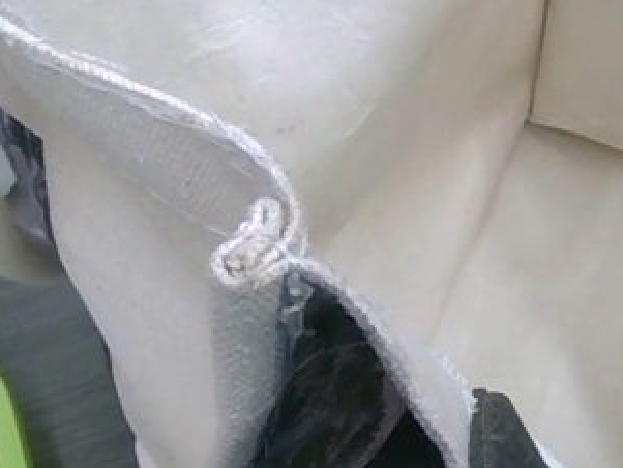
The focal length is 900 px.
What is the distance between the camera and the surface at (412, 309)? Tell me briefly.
Looks like 38.5 centimetres.
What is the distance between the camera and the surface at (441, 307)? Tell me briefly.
Looks like 40.0 centimetres.
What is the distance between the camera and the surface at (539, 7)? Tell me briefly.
Looks like 35.9 centimetres.
